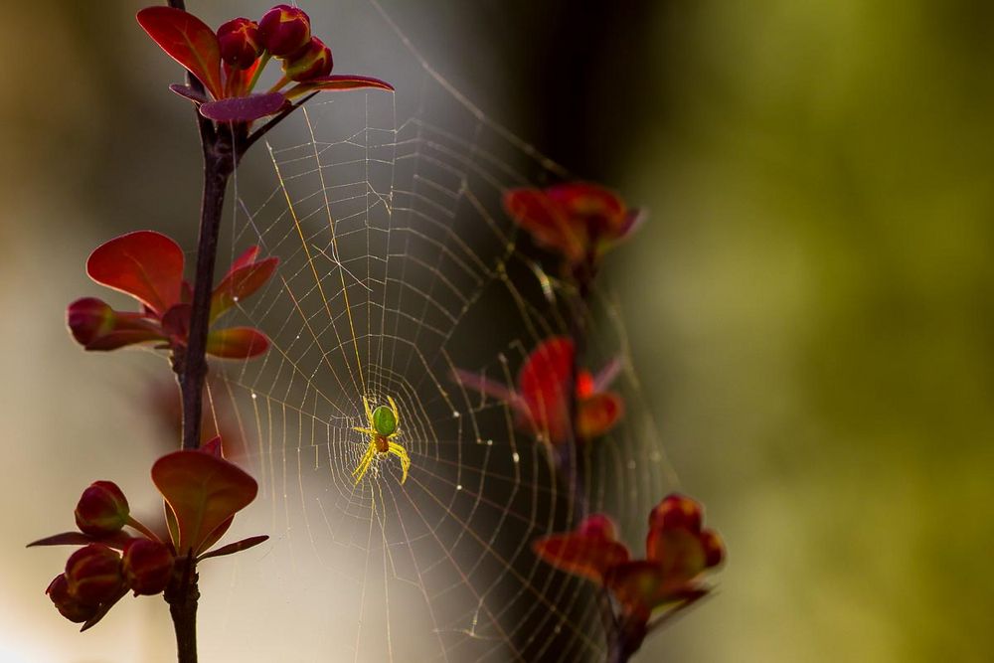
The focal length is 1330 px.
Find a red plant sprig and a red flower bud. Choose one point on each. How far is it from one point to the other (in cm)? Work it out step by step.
Red plant sprig: pixel (144, 551), depth ≈ 13.2 cm
Red flower bud: pixel (94, 575), depth ≈ 13.4 cm
Gap across the image ≈ 0.6 cm
Depth gap = 13.4 - 13.2 = 0.2 cm
Straight-line distance = sqrt(gap across the image^2 + depth gap^2) = sqrt(0.6^2 + 0.2^2) = 0.6 cm
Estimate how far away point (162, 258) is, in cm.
15.5
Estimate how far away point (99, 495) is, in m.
0.14
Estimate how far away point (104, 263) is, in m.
0.15
